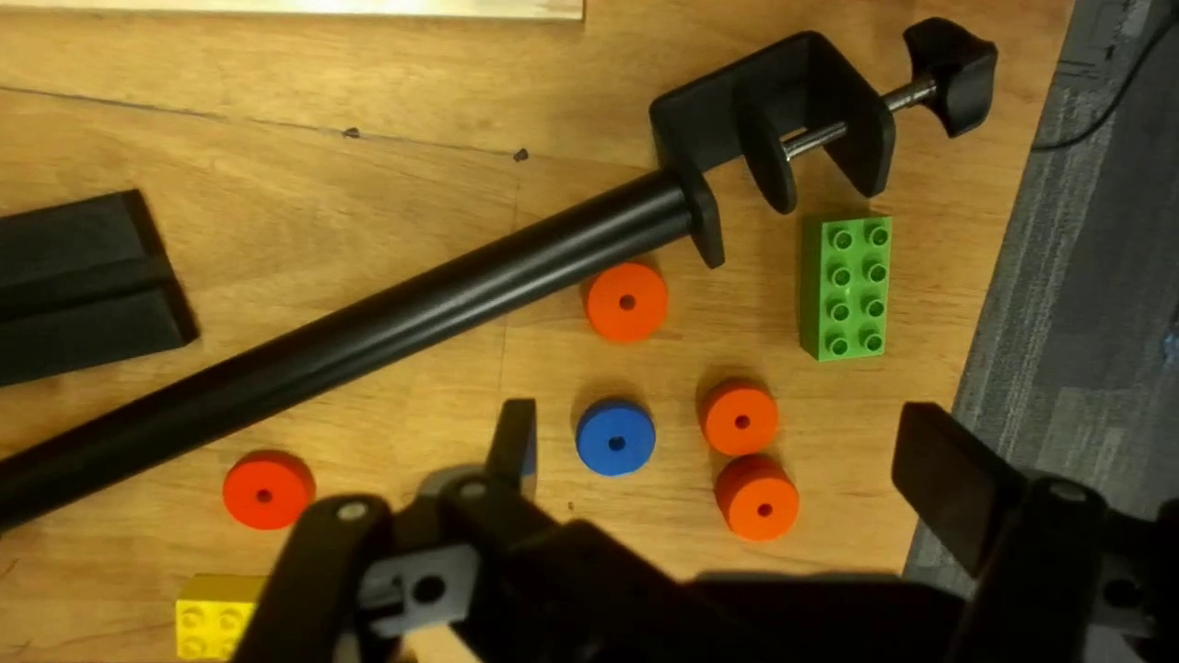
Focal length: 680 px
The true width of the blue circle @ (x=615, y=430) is 4 centimetres.
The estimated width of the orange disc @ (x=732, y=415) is 4 centimetres.
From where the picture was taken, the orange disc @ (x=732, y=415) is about 32 centimetres away.
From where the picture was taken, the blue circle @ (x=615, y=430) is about 31 centimetres away.
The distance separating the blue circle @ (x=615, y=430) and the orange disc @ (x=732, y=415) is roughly 6 centimetres.
